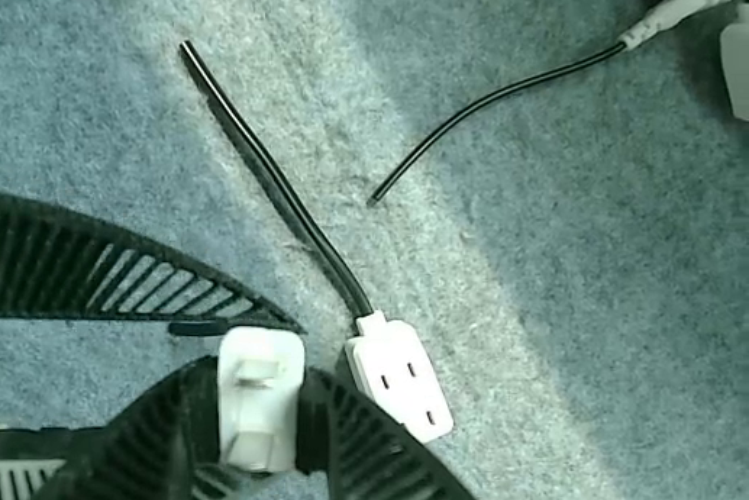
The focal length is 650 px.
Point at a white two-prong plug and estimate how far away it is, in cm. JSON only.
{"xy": [257, 410], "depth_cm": 11.0}
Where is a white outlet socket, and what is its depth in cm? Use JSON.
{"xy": [402, 380], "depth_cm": 26.0}
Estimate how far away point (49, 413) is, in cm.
25.6
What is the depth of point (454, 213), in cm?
27.7
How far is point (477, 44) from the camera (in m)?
0.271
